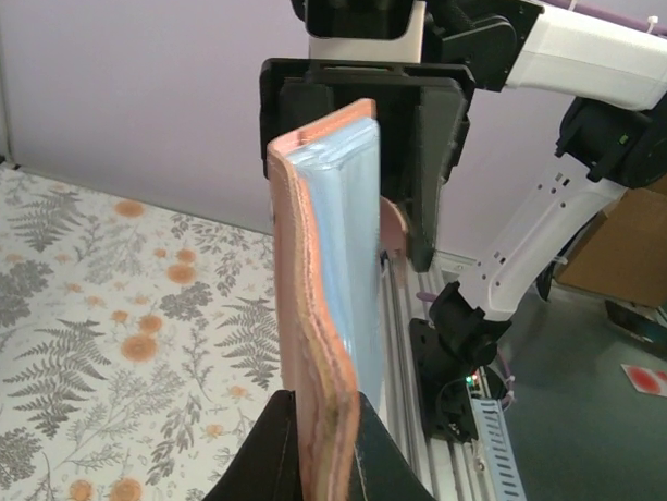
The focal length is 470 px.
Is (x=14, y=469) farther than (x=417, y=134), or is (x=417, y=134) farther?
(x=14, y=469)

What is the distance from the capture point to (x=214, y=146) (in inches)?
31.85

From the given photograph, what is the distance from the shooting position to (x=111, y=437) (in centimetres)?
46.8

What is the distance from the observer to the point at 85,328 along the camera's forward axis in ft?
1.834

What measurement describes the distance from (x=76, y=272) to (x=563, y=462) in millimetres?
686

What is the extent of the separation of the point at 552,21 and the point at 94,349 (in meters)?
0.553

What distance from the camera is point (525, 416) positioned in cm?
65.4

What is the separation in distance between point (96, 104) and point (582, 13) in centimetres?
71.6

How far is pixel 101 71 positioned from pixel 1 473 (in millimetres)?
591

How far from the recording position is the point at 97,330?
1.845 feet

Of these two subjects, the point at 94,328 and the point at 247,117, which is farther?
the point at 247,117

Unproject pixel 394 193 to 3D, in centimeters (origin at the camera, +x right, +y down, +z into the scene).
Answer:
(3.0, -2.8, 23.7)

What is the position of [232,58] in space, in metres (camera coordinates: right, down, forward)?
(-0.159, -0.300, 0.725)

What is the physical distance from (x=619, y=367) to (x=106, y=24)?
3.243 feet

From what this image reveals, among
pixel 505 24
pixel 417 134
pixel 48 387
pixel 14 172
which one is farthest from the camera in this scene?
pixel 14 172

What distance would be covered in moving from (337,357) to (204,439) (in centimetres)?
47.9

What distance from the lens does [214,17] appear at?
691mm

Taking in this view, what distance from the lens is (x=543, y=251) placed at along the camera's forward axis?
52.0 cm

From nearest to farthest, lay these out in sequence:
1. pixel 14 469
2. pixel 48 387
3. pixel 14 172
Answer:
pixel 14 469 → pixel 48 387 → pixel 14 172

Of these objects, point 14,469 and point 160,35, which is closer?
point 14,469

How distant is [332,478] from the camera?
0.068 metres

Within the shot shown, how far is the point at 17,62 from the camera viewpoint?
2.371 feet

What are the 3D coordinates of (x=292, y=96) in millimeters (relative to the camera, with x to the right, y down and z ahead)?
(-18, -66, 200)
